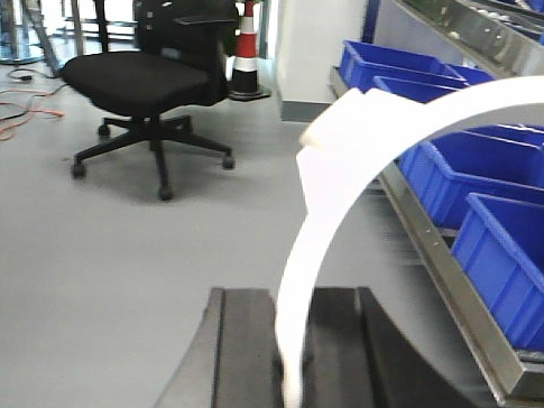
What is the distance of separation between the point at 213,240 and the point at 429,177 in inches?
30.38

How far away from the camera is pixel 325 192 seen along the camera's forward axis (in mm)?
103

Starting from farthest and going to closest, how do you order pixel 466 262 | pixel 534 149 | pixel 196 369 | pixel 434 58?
pixel 434 58 > pixel 534 149 > pixel 466 262 > pixel 196 369

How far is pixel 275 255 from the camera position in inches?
73.68

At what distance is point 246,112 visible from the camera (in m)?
2.88

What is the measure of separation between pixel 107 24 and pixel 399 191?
141.8 cm

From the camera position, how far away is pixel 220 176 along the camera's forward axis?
2295 millimetres

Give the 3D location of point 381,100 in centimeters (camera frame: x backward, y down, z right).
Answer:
(-14.6, -2.8, 2.9)

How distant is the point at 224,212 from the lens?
2063mm

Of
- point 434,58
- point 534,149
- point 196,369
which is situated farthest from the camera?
point 434,58

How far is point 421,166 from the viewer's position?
1.57m

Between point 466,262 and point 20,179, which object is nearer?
point 466,262

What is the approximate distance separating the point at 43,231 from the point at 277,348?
76.67 inches

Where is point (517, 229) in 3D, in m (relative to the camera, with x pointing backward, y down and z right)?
(-1.354, 0.062, 0.602)

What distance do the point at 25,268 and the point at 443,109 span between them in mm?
1813

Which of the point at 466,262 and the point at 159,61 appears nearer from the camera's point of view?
the point at 466,262

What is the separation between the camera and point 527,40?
1.05m

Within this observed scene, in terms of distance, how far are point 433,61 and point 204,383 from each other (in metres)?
2.54

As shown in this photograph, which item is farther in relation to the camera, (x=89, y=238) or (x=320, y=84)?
(x=320, y=84)

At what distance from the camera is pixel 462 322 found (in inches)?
49.72

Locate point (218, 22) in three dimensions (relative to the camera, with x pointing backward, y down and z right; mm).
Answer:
(-1952, -644, -191)

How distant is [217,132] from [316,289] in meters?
2.57

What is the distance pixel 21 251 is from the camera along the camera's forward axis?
5.886 ft
